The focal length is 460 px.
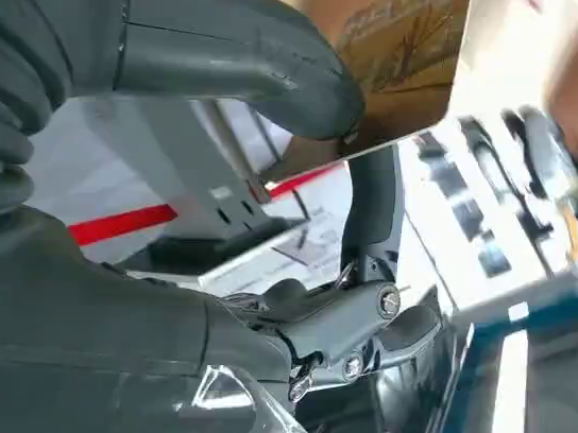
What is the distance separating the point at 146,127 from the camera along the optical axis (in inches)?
46.23

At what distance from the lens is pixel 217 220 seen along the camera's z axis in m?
1.16

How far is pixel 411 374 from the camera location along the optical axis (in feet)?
9.78

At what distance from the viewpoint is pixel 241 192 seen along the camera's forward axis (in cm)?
126.4

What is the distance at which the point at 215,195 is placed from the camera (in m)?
1.20

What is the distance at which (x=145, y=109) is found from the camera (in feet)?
3.88

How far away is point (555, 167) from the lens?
5.502 ft

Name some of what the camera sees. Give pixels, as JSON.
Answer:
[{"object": "brown-gold patterned card", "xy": [415, 46]}]

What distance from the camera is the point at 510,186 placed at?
1878mm
